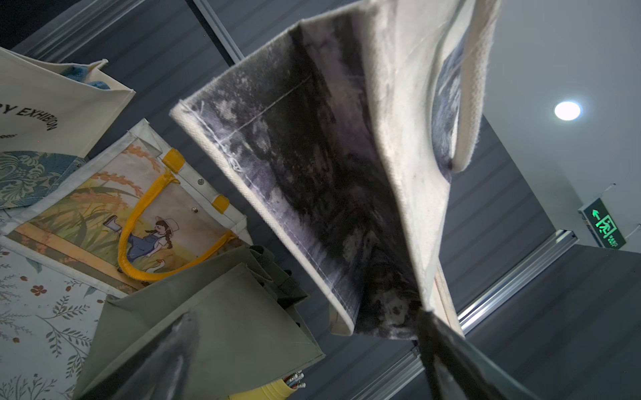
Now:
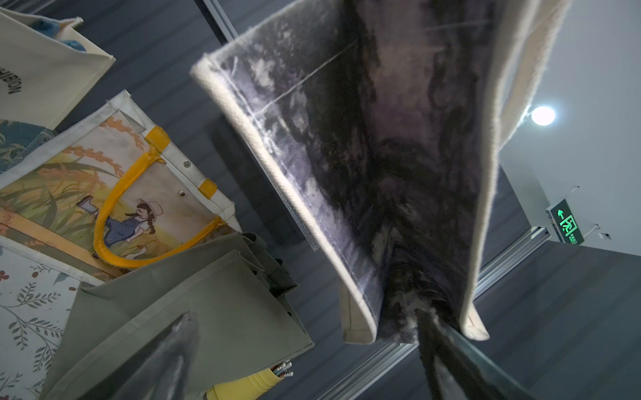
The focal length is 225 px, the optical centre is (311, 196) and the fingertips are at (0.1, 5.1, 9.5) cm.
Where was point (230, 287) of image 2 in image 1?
[239, 298]
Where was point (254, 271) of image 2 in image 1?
[262, 283]
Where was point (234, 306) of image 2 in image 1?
[243, 317]
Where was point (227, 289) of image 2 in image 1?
[236, 301]
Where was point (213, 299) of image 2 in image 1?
[223, 310]
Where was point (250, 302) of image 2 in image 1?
[258, 313]
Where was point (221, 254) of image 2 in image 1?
[230, 267]
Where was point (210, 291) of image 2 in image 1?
[220, 302]
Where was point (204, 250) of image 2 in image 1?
[214, 263]
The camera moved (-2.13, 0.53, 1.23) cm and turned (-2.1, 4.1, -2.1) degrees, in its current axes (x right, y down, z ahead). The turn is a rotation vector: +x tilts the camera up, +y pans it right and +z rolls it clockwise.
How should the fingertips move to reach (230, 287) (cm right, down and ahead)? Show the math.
In image 1: (239, 298)
Lens distortion: small
With the camera's turn undone = (239, 298) rotated by (2.1, -4.1, 2.1) degrees = (218, 288)
Parallax in x = 218 - 230 = -12 px
Pixels from centre = 218 - 311 = -93 px
Depth = (focal length × move right - pixels from centre × move ahead) / parallax = (225 × (-2.13) - (-93) × 1.23) / (-12) = (-479.25 - (-114.39)) / (-12) = -364.86 / (-12) = 30.4 cm
Right of the camera ≈ -10.9 cm
Down from the camera ≈ 11.5 cm
Offset = (right, down, depth) - fingertips = (-10.9, 11.5, 30.4) - (0.1, 5.1, 9.5) = (-11.0, 6.4, 20.9) cm
Would the fingertips close on that exact spot? no
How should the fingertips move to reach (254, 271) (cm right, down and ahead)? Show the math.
In image 1: (262, 283)
Lens distortion: small, but non-square pixels can throw off triangulation
Depth by eye ≈ 32.7 cm
Right of the camera ≈ -8.2 cm
Down from the camera ≈ 10.3 cm
Offset = (right, down, depth) - fingertips = (-8.2, 10.3, 32.7) - (0.1, 5.1, 9.5) = (-8.3, 5.2, 23.2) cm
Would the fingertips close on that exact spot? no
